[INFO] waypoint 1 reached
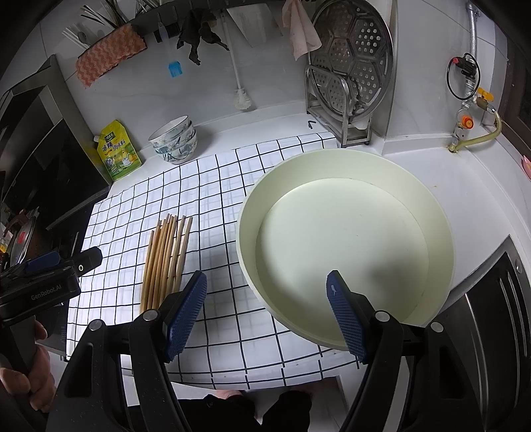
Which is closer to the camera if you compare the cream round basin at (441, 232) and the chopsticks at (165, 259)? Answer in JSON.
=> {"answer": "cream round basin"}
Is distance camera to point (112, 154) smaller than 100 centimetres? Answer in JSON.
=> {"answer": true}
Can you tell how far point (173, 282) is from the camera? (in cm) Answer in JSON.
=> {"answer_cm": 30.1}
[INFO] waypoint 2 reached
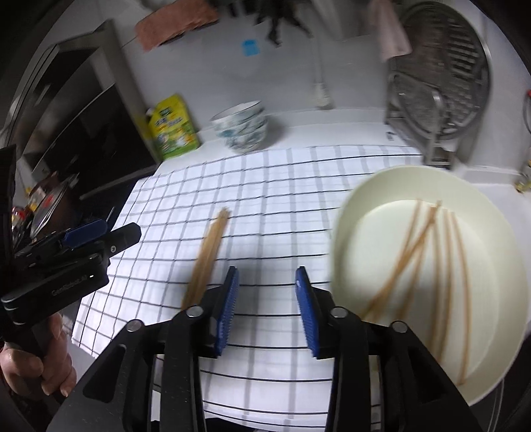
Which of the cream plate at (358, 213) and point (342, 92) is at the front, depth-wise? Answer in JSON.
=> {"answer": "cream plate at (358, 213)"}
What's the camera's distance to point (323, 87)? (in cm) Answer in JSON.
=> {"answer_cm": 40.8}
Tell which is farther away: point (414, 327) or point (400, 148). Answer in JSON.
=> {"answer": "point (400, 148)"}
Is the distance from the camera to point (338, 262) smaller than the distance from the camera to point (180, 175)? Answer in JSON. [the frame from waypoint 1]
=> {"answer": true}
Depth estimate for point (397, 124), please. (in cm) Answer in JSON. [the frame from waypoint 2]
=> {"answer_cm": 39.5}
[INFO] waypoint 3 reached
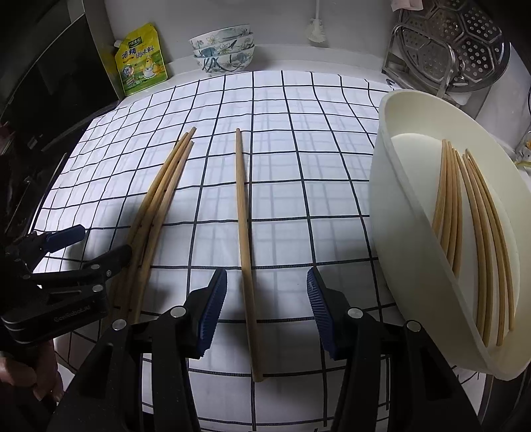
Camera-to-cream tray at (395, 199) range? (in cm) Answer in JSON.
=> {"answer_cm": 9.1}
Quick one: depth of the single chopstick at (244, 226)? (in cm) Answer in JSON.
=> {"answer_cm": 16.2}
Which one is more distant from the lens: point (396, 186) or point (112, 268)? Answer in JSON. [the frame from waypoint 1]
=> {"answer": "point (112, 268)"}
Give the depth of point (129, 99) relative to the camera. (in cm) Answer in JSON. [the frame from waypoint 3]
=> {"answer_cm": 33.8}
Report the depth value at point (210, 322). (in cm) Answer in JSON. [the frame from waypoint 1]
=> {"answer_cm": 25.7}
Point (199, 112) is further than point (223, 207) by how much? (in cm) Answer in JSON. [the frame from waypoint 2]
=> {"answer_cm": 13.6}
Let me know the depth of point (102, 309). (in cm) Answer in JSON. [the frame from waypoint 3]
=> {"answer_cm": 8.6}
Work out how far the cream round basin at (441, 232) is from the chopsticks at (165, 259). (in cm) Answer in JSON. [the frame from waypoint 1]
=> {"answer_cm": 43.9}
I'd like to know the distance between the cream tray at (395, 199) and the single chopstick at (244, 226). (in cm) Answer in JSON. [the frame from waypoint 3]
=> {"answer_cm": 11.2}
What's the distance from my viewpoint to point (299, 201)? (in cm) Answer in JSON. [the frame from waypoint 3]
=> {"answer_cm": 17.2}
